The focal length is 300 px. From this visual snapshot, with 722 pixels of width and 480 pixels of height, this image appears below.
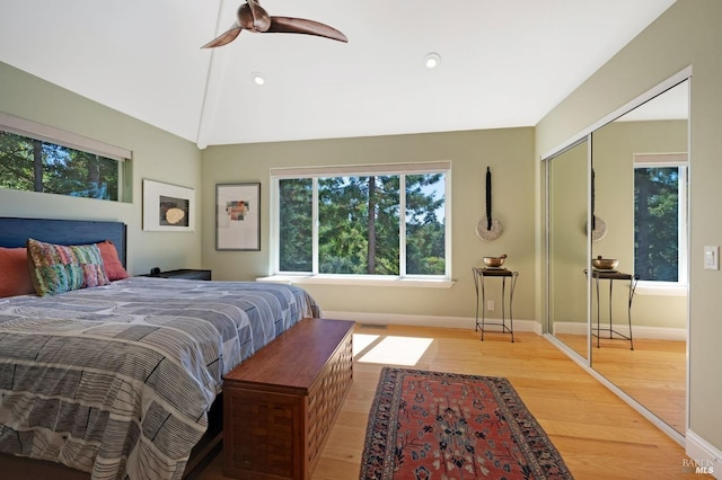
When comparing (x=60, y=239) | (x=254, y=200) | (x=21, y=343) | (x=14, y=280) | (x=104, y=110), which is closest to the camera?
(x=21, y=343)

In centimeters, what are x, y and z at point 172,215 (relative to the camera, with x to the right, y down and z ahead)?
(-240, -31, 382)

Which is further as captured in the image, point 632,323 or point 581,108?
point 581,108

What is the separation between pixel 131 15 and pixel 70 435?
9.84 ft

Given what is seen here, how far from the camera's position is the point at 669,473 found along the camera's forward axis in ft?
4.80

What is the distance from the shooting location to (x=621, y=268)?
2240mm

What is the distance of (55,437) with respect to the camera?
115 cm

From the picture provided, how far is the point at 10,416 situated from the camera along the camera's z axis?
117cm

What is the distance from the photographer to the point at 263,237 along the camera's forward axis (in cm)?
424

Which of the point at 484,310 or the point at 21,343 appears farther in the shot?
the point at 484,310

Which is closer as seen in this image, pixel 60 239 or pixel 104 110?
pixel 60 239

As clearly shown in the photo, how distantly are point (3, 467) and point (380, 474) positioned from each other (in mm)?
1593

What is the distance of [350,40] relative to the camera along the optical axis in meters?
2.70

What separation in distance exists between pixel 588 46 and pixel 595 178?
3.33ft

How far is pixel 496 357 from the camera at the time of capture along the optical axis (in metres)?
2.82

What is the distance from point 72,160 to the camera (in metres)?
2.81

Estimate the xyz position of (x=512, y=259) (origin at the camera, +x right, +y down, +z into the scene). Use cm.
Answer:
(185, 24, 366)

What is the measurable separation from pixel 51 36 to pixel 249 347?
283cm

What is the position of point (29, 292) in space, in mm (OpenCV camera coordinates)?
(-2254, 357, 2047)

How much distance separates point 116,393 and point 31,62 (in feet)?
9.36

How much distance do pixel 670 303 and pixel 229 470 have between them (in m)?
2.64

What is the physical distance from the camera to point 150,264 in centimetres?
353

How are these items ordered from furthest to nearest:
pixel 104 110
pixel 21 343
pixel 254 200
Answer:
pixel 254 200 → pixel 104 110 → pixel 21 343
